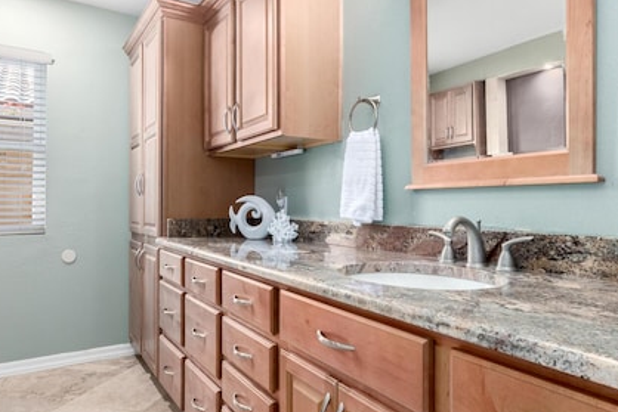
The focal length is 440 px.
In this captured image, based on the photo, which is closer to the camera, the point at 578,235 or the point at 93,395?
the point at 578,235

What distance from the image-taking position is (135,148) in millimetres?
3194

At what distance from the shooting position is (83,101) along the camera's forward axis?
325 centimetres

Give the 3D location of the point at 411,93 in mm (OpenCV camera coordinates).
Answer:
(393, -426, 1640)

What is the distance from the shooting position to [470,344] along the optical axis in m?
0.68

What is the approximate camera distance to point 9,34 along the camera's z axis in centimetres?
303

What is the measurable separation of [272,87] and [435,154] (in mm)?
816

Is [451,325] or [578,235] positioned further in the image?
[578,235]

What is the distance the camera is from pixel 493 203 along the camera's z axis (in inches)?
52.7

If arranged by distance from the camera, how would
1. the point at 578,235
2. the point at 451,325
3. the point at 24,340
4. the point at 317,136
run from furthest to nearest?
the point at 24,340, the point at 317,136, the point at 578,235, the point at 451,325

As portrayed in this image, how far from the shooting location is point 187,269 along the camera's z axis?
2.03m

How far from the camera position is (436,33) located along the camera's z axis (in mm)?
1545

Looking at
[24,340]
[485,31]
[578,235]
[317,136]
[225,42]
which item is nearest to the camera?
[578,235]

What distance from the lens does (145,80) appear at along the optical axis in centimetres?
290

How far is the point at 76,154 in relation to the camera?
10.6 feet

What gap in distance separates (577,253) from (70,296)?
3.23 metres

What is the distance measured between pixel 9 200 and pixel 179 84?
4.81 ft

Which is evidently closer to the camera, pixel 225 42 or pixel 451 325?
pixel 451 325

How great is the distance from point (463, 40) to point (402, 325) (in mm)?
1052

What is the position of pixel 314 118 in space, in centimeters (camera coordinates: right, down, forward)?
(3, -40, 200)

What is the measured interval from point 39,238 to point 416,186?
274cm

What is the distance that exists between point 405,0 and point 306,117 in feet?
2.06

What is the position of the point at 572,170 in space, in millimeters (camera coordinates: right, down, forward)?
(696, -93, 1113)
